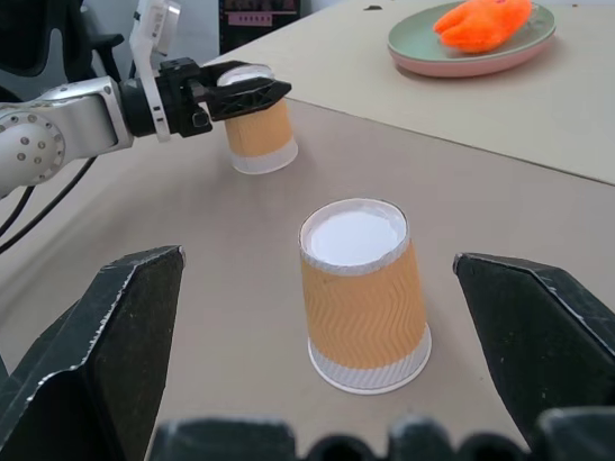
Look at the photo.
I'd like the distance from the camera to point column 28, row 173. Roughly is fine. Depth: 33cm.
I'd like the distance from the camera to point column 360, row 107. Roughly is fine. Depth: 51cm.
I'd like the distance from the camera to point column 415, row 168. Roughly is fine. Depth: 40cm.
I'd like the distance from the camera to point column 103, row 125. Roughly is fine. Depth: 37cm.
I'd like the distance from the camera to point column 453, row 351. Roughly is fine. Depth: 25cm.
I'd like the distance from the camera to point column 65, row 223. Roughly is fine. Depth: 42cm.
